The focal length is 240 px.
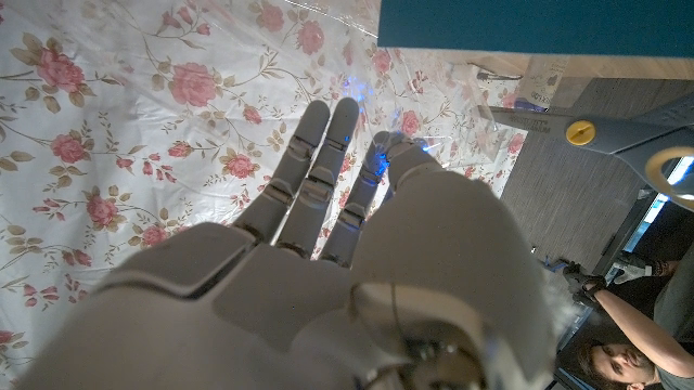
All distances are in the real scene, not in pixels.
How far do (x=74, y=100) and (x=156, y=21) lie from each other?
0.203 metres

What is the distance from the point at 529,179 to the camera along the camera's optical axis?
1655 millimetres

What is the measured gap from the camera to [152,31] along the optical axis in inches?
17.67

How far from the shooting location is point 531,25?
8.9 cm

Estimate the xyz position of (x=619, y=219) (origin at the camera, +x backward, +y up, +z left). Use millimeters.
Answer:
(-1363, -84, -1511)

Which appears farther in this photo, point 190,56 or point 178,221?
point 178,221

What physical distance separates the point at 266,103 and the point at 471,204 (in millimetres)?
620

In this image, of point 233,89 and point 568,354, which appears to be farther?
point 568,354

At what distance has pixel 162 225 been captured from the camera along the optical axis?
0.569 metres

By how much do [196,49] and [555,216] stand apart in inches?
78.98

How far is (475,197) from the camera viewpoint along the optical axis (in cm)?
6.3

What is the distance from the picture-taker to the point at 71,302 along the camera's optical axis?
1.833ft

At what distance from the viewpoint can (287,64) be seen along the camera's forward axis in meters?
0.571

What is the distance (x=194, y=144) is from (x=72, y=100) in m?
0.196

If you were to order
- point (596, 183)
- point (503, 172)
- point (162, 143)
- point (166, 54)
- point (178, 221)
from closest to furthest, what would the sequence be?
point (166, 54)
point (162, 143)
point (178, 221)
point (503, 172)
point (596, 183)

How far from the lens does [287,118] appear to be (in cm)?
62.4

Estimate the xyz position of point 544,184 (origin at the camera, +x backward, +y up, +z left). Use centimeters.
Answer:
(-159.8, 11.4, -127.7)
